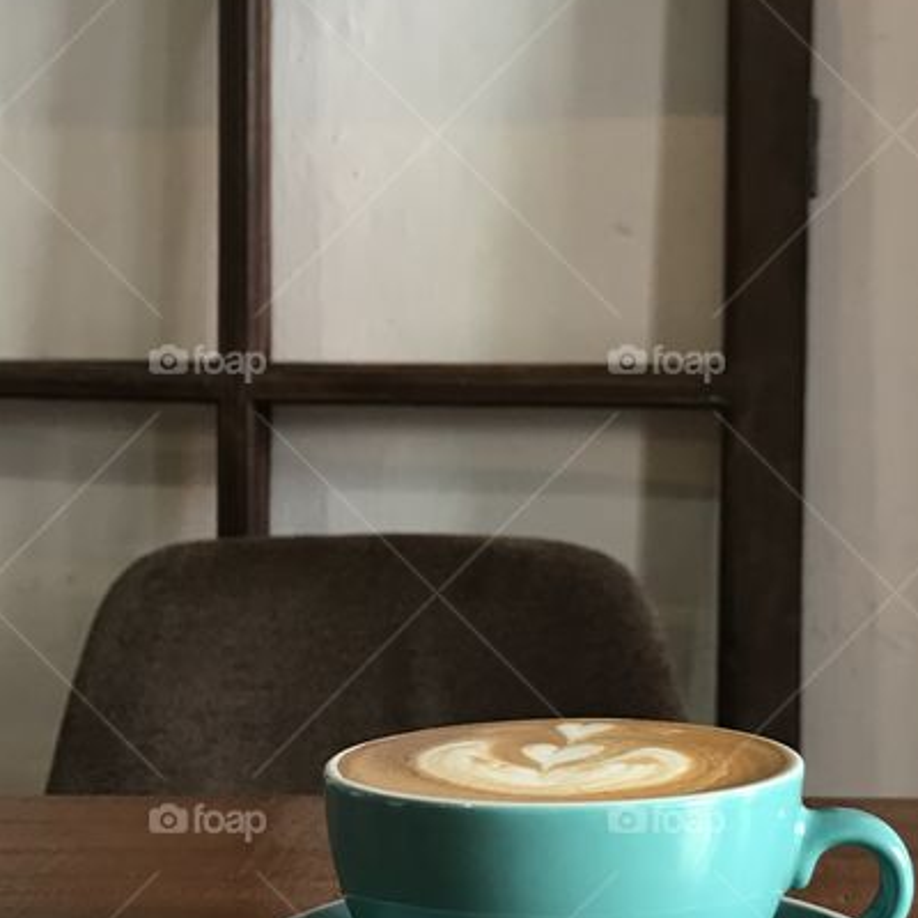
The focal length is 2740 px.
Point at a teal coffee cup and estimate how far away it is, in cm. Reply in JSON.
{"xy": [590, 882], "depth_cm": 63.0}
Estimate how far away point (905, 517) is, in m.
1.79
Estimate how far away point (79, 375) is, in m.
1.75
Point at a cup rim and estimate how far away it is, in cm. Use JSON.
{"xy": [568, 804], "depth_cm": 62.9}
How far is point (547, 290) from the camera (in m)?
1.79
